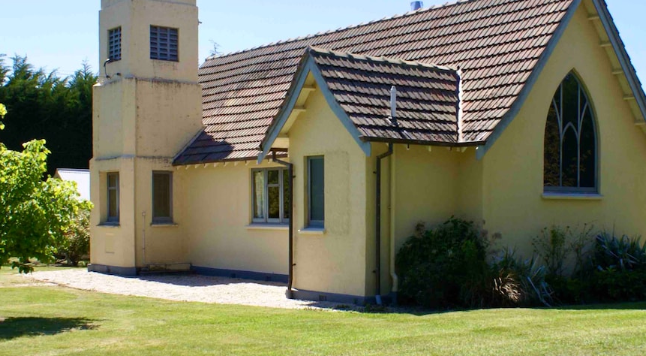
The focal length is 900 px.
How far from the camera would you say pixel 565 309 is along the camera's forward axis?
14.7 meters

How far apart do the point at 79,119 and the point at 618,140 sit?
89.4 ft

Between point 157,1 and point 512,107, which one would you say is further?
point 157,1

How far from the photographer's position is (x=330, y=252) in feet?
54.8

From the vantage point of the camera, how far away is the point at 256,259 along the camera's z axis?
71.1 feet

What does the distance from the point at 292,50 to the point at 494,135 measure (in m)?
9.87

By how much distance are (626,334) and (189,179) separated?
1491cm

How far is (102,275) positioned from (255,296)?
22.7 ft

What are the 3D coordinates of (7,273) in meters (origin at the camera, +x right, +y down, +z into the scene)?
(-8.59, 2.59, 24.69)

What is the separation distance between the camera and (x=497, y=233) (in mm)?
16647

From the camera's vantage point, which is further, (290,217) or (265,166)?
(265,166)

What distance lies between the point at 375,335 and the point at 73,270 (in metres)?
15.8

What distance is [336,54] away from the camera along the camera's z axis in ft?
54.4

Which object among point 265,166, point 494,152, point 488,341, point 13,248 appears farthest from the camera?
point 265,166

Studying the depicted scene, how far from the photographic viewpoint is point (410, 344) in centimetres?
1093

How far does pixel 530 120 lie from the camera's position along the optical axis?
17.3 meters

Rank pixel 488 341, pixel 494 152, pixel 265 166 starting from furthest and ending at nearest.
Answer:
pixel 265 166, pixel 494 152, pixel 488 341

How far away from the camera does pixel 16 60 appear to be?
139ft

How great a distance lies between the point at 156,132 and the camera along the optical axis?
77.5ft

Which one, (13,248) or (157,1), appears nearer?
(13,248)

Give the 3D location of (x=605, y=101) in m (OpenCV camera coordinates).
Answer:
(5.97, -1.62, 18.82)

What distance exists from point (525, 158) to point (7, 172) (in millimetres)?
9380

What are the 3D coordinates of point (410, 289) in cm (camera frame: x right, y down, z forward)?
(153, 196, 1580)
